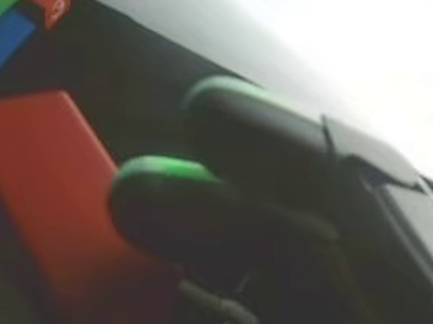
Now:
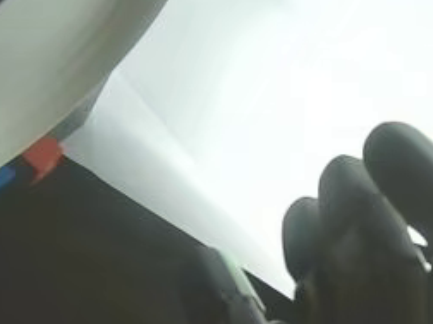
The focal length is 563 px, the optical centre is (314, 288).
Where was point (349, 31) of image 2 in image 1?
out of view
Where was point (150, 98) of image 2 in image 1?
out of view
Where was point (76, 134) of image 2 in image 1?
out of view
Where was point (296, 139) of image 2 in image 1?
out of view
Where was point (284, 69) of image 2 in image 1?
out of view
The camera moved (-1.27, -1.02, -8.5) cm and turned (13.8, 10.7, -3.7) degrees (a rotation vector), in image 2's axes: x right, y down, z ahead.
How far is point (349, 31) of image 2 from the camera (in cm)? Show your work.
Same point in image 1: out of view, so can't triangulate
Depth by eye ≈ 43.7 cm
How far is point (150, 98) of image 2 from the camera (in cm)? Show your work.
Same point in image 1: out of view, so can't triangulate
Depth by eye ≈ 54.7 cm
